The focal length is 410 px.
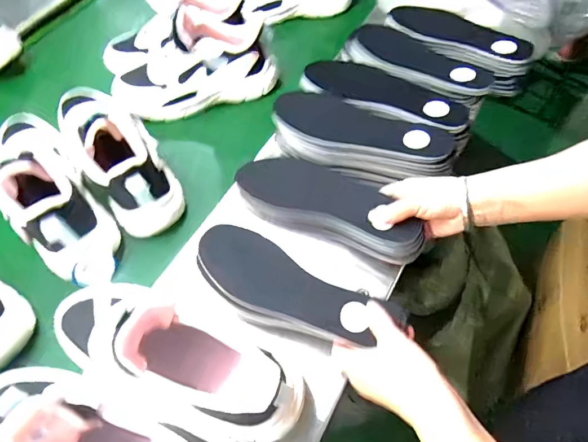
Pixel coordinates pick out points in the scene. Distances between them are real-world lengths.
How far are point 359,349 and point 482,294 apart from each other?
62.4 centimetres

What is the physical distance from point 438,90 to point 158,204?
0.398 metres

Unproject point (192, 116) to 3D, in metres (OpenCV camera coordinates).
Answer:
(-0.158, -0.163, 0.633)

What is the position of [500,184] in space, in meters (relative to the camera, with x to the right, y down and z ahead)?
(0.197, -0.035, 0.388)

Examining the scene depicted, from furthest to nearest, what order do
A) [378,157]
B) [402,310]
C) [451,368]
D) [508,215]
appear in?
[451,368], [402,310], [378,157], [508,215]

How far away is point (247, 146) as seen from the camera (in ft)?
2.079

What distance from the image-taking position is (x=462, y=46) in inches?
22.85

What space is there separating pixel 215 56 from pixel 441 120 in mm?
332

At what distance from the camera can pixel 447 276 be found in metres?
0.808

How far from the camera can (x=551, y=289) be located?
2.819ft

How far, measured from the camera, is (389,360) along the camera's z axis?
340mm

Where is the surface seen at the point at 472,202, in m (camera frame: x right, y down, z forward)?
(0.170, -0.017, 0.388)

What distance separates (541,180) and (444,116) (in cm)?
16.9

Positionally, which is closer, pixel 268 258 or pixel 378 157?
pixel 268 258

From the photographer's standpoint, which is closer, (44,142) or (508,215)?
(508,215)

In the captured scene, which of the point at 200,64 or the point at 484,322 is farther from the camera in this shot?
the point at 484,322

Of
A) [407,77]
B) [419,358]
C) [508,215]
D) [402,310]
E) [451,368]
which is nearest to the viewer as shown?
[419,358]

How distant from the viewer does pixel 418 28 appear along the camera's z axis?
599mm

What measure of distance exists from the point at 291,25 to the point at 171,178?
0.425 m

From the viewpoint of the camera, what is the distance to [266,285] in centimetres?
41.0

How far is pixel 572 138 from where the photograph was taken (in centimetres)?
171.7

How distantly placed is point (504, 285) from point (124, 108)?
0.809 meters

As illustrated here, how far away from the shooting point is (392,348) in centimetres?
34.5
